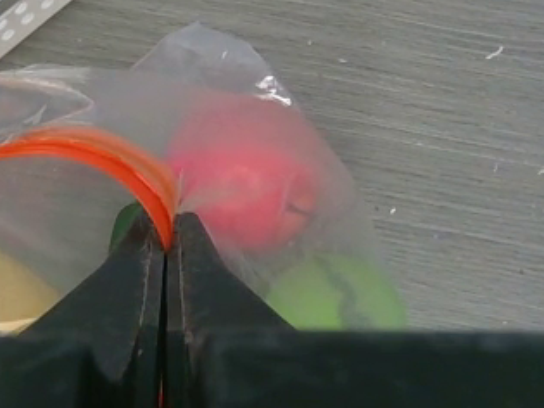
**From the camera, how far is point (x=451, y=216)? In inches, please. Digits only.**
15.5

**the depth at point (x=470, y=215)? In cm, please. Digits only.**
39.5

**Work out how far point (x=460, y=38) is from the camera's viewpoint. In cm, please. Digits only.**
41.1

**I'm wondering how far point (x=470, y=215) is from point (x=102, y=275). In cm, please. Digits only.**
32.1

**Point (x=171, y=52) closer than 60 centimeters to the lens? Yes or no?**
Yes.

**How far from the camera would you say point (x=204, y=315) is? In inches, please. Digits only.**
3.5

